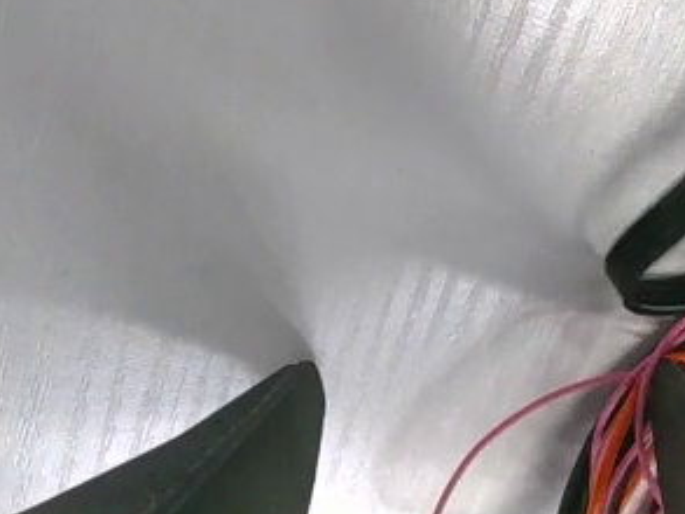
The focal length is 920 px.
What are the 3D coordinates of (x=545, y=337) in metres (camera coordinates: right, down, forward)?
(0.035, 0.014, 0.156)

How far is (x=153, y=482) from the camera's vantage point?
97 millimetres

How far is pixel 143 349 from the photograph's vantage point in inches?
5.77

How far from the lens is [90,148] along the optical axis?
0.131 m

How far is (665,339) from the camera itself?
0.500 ft

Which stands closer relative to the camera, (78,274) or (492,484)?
(78,274)

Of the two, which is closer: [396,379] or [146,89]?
[146,89]

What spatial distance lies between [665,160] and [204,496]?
0.090 metres

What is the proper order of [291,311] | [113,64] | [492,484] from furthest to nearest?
[492,484]
[291,311]
[113,64]

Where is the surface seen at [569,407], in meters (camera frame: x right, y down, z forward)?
(0.042, 0.028, 0.164)

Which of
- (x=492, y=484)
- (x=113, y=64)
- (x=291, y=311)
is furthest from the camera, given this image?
(x=492, y=484)

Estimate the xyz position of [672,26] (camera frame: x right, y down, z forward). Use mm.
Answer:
(49, -35, 132)

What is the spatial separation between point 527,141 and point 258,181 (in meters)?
0.040

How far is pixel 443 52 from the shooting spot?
0.130 m

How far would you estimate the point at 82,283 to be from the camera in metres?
0.140

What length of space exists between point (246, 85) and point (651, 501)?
103 millimetres

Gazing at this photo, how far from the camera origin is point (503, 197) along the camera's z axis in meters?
0.142

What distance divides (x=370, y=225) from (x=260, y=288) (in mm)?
19

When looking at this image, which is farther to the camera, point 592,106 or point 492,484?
point 492,484

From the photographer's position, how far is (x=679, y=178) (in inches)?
5.68

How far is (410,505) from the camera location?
170 mm

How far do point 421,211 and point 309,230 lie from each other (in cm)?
1.7
